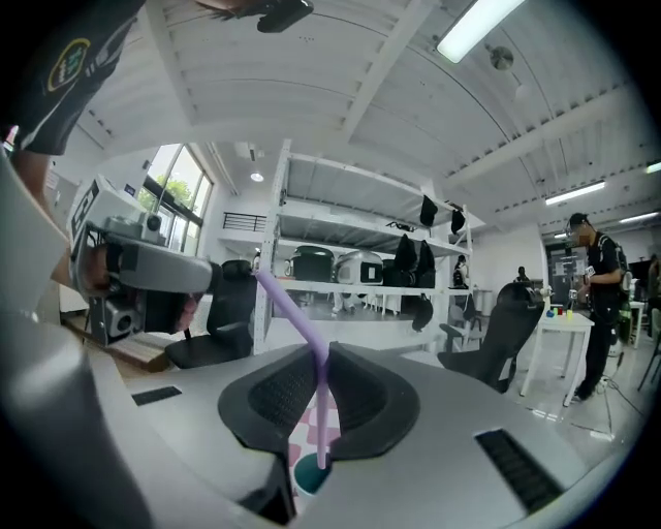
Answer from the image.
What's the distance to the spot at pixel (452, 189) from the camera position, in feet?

about 7.3 ft

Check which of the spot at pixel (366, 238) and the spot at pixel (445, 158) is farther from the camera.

the spot at pixel (445, 158)

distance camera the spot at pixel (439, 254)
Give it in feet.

about 5.2 ft

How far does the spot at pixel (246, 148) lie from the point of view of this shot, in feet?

about 13.4 ft

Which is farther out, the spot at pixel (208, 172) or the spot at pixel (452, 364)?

the spot at pixel (208, 172)

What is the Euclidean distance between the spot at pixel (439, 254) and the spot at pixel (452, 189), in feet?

about 5.5 ft

